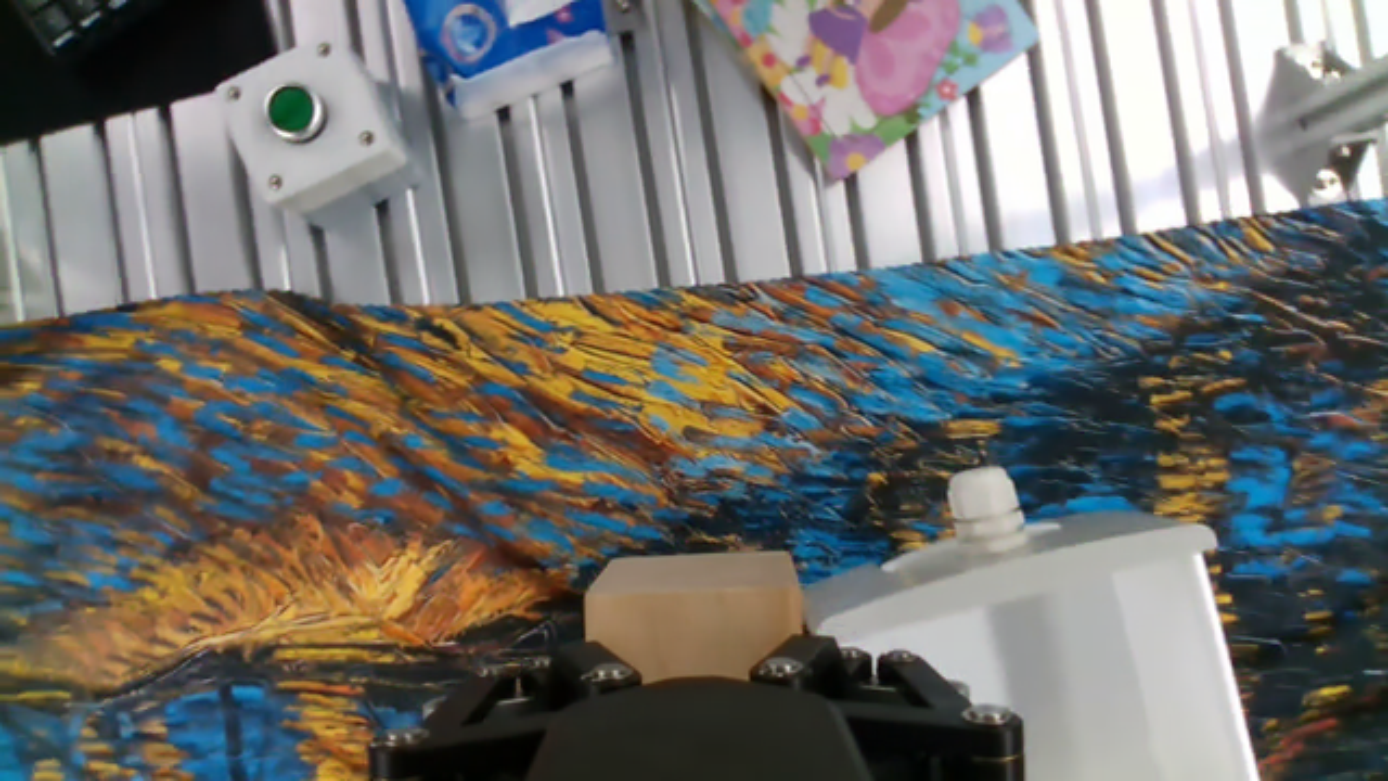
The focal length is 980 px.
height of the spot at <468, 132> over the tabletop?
Approx. 0.0 cm
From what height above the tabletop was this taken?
Approx. 59.5 cm
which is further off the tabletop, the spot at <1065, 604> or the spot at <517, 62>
The spot at <1065, 604>
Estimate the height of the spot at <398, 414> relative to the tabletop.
Approx. 2.2 cm
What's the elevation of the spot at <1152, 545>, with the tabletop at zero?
Approx. 19.4 cm
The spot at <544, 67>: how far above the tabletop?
Approx. 2.2 cm
